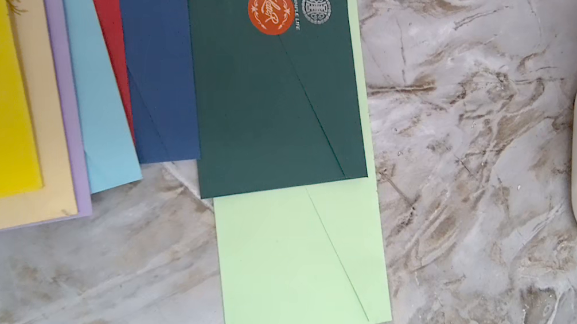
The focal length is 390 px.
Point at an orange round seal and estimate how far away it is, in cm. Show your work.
Location: (270, 2)
Edge pixels: (248, 10), (293, 10)
Apparent size = 293 − 248 = 45 px
Actual size ≈ 3.0 cm
Depth = focal length × actual size ÷ apparent size = 390 × 3.0 ÷ 45 = 26.0 cm
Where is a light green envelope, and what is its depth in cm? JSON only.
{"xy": [300, 238], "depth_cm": 25.2}
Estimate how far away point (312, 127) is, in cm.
25.7
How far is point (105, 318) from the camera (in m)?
0.220
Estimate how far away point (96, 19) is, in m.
0.221
